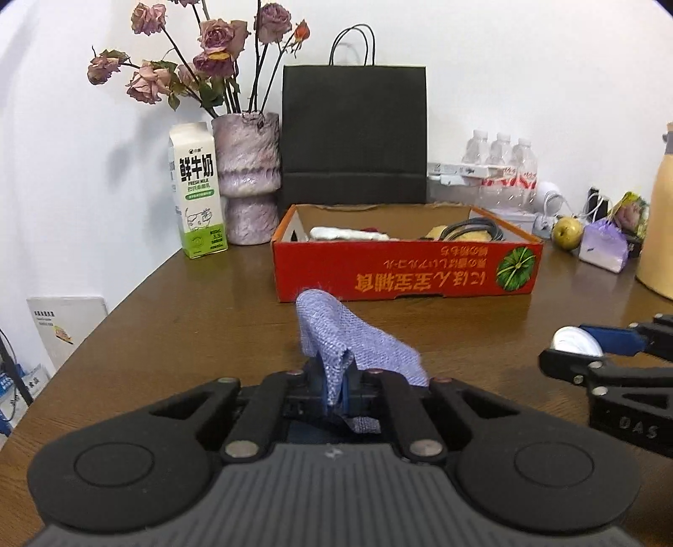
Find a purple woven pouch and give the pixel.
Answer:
(348, 341)

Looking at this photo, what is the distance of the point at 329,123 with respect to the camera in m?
0.49

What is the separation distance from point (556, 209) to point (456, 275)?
49.0 centimetres

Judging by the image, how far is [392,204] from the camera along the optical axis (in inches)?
21.09

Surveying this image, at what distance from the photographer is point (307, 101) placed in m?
0.47

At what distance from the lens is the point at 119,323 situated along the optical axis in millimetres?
307

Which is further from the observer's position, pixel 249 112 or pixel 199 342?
pixel 249 112

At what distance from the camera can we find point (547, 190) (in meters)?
0.58

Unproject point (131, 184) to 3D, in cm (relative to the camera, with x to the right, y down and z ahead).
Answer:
(-48.0, -22.5, 60.3)

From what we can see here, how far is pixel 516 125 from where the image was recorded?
1.903 ft

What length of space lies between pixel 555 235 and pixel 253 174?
0.61m

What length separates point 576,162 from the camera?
1.994 ft

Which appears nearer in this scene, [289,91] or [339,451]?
[339,451]

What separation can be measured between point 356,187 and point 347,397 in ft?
1.55

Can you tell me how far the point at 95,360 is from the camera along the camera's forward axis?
0.24 meters

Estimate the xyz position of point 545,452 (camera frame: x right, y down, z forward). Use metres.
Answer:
(0.045, 0.037, 0.048)

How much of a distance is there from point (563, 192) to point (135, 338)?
934 millimetres

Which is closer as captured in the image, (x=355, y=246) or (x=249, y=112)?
(x=355, y=246)
